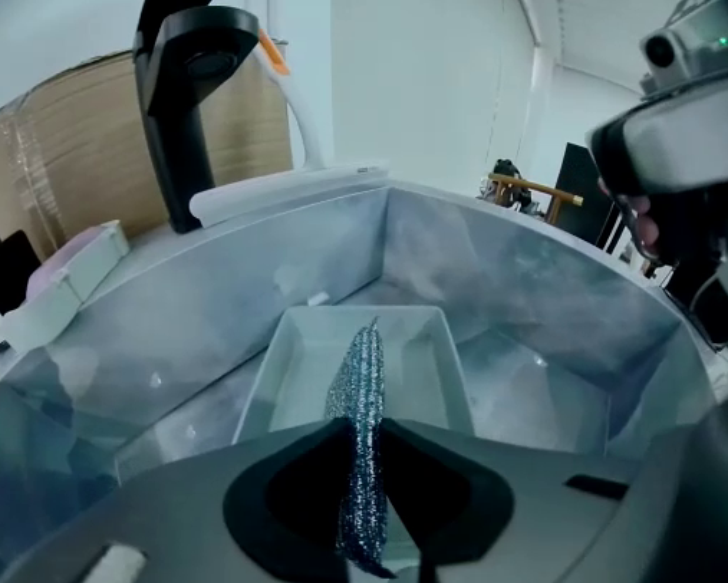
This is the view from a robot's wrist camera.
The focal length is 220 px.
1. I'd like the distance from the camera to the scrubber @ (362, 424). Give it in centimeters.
9.4 centimeters
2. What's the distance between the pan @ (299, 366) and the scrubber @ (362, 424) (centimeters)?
12.4 centimeters
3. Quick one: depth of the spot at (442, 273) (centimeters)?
25.8 centimeters
